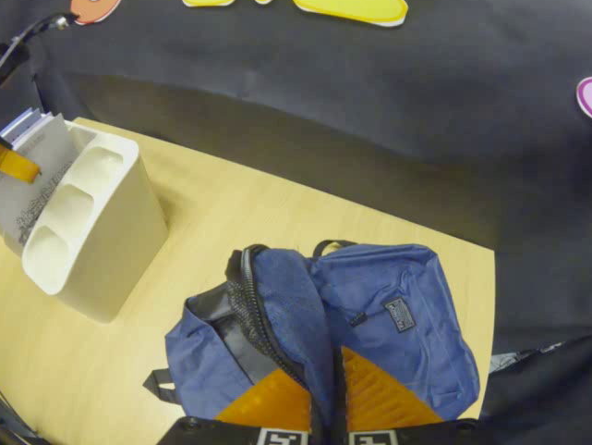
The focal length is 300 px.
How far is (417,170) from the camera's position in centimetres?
43.8

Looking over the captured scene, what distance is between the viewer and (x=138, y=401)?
0.325m

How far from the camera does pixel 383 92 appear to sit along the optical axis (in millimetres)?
363

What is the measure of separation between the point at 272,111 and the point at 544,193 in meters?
0.451

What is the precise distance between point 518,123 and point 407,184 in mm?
214

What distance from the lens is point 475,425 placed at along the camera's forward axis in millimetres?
60

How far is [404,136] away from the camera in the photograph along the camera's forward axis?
401 mm

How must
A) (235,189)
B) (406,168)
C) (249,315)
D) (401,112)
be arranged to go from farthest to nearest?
1. (235,189)
2. (406,168)
3. (401,112)
4. (249,315)

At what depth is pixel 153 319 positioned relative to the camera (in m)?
0.409

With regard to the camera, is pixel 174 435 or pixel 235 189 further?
pixel 235 189

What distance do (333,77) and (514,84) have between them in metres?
0.240

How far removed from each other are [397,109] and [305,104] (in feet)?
0.445

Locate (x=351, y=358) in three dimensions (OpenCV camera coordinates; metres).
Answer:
(0.026, 0.074, 0.131)

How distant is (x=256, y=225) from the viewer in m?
0.522

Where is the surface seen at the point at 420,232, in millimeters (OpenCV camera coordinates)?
(228, 18, 525)

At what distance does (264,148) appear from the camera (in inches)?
21.23

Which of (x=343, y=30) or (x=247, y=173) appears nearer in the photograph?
(x=343, y=30)
